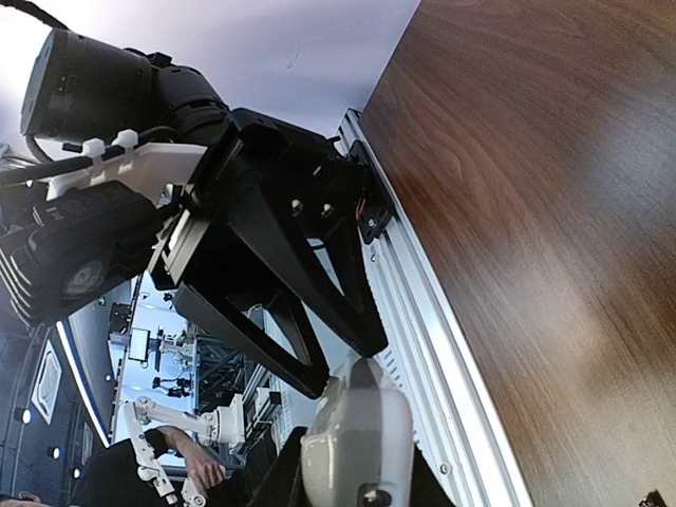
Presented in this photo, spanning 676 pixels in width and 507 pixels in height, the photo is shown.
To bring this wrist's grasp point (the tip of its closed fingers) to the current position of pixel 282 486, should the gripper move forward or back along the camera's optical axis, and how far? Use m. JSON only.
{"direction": "back", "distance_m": 0.025}

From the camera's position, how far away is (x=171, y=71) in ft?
0.592

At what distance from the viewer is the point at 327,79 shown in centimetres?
60.4

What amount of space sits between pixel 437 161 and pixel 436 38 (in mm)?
196

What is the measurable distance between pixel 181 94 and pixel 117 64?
0.041m

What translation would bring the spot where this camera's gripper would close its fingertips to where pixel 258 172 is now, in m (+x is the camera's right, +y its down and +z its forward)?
(-0.032, -0.083, 0.032)

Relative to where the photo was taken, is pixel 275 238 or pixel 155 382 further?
pixel 155 382

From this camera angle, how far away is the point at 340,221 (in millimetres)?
163

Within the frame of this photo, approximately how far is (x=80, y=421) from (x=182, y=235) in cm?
546.8

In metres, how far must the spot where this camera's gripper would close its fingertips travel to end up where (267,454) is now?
0.796

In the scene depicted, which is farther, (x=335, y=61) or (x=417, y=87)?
(x=335, y=61)

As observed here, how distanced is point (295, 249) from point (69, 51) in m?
0.137

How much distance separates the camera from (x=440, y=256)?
35.9cm

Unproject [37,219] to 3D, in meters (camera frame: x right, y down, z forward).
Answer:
(-0.080, -0.008, 0.070)

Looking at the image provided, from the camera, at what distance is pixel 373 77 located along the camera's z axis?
2.003 feet

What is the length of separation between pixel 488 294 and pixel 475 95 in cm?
21.1

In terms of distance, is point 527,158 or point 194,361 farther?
point 194,361

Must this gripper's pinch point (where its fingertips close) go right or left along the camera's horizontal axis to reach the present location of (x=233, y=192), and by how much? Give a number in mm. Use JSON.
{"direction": "left", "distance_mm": 41}

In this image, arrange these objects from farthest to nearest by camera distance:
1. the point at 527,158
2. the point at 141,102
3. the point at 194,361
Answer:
the point at 194,361
the point at 527,158
the point at 141,102

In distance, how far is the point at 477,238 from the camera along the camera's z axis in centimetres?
31.5

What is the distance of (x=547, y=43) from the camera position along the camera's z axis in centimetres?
25.3

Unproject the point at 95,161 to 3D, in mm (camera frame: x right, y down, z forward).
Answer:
(-78, -28, 92)

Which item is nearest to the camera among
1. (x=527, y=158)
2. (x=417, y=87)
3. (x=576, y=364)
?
(x=576, y=364)

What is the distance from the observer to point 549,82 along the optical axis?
0.252m

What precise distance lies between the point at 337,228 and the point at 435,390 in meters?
0.235

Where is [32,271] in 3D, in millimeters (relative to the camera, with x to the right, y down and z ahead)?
(-79, 5, 67)

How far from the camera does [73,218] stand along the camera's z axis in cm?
7.9
